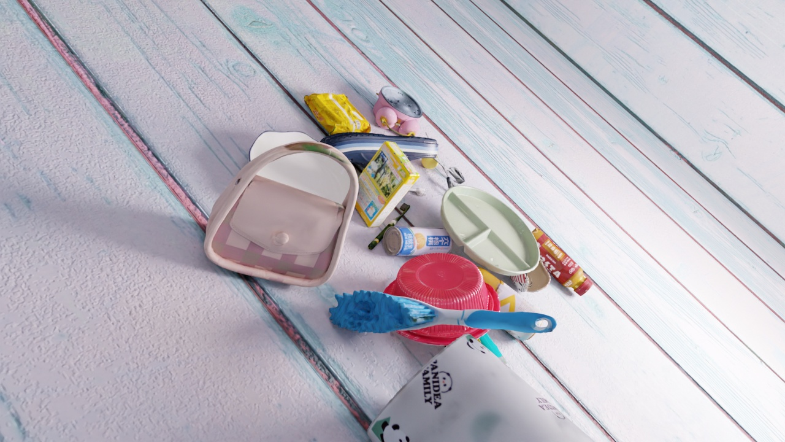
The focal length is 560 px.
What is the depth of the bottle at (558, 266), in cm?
125.6
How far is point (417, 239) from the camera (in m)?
1.018
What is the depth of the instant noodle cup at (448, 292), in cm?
89.6
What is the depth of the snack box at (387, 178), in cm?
102.7
